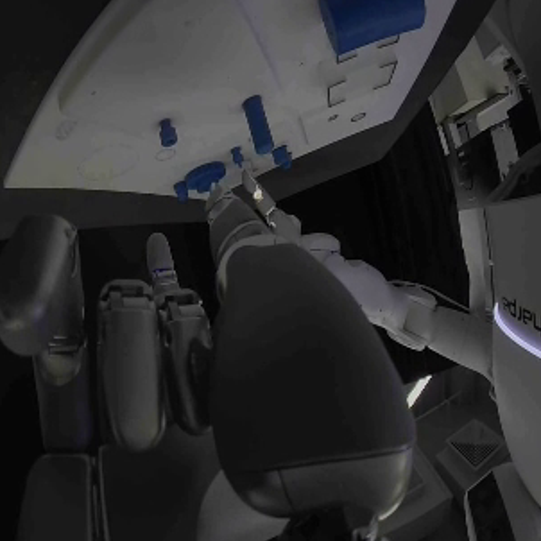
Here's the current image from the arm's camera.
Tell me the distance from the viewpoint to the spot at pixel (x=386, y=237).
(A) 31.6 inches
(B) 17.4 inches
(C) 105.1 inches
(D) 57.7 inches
D
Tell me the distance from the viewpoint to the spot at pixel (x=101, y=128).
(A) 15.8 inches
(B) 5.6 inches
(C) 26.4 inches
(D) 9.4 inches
B
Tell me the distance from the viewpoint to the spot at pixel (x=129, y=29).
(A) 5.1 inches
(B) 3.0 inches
B
